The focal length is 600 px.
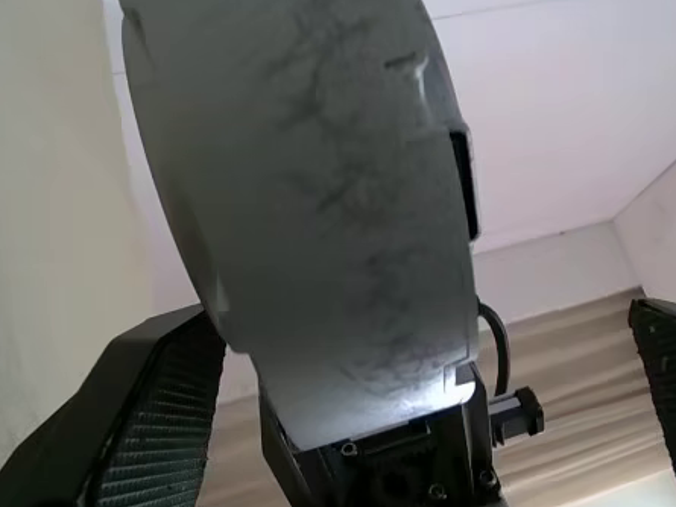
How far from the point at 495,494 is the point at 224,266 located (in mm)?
117

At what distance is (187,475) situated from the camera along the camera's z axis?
0.267ft

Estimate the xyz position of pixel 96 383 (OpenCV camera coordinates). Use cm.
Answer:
(-2.9, 1.5, 7.2)

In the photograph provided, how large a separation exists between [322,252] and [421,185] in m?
0.014

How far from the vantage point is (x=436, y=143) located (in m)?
0.070

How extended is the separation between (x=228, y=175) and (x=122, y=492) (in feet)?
0.121

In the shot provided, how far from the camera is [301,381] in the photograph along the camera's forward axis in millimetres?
82

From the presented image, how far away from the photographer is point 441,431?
0.150m

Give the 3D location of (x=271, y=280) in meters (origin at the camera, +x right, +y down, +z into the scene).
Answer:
(-0.008, 0.003, 0.075)

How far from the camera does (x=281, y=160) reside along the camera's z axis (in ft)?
0.231

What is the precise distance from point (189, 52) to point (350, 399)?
0.167ft

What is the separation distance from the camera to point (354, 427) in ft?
0.299

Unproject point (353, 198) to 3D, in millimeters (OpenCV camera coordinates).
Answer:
(2, -7, 71)

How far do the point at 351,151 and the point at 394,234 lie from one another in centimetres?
1.1

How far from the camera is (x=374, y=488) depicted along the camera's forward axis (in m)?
0.152

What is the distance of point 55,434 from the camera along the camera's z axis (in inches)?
2.60

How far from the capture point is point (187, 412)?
0.080 m
